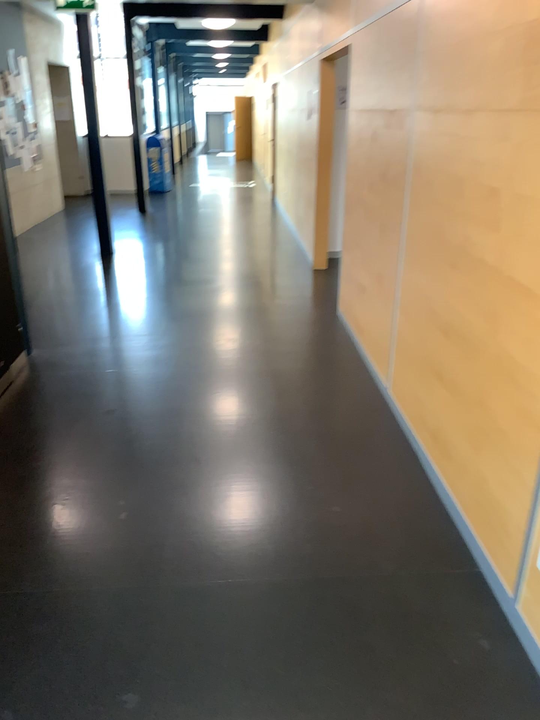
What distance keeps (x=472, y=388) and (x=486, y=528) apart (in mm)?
500

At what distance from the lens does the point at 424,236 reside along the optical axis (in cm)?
271

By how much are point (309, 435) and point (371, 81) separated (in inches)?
85.7

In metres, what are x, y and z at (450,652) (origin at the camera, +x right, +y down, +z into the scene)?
(0.56, 0.93, 1.86)

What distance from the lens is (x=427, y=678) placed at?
5.83 ft

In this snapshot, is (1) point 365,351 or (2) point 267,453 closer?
(2) point 267,453

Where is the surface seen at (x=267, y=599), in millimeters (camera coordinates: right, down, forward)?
(-6, 846, 2055)

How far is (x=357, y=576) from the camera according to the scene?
2156 millimetres

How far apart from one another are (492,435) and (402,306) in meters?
1.17

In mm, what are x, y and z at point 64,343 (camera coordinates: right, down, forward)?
(-1472, -65, 4324)

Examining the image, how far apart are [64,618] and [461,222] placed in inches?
78.2

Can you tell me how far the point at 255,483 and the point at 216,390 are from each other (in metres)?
1.00

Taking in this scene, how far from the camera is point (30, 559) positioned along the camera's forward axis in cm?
223

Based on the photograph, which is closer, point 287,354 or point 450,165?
point 450,165

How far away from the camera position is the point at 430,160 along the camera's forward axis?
2607 mm

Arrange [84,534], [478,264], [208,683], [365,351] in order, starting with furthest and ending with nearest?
[365,351]
[84,534]
[478,264]
[208,683]

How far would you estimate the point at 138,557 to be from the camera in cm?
225

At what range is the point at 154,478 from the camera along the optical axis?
8.99 ft

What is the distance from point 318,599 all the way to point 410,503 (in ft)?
2.30

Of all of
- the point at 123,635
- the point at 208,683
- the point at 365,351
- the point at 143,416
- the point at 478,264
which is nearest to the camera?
the point at 208,683

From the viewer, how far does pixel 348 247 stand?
13.9ft

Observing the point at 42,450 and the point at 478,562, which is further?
the point at 42,450

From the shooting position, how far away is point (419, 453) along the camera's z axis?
289 cm
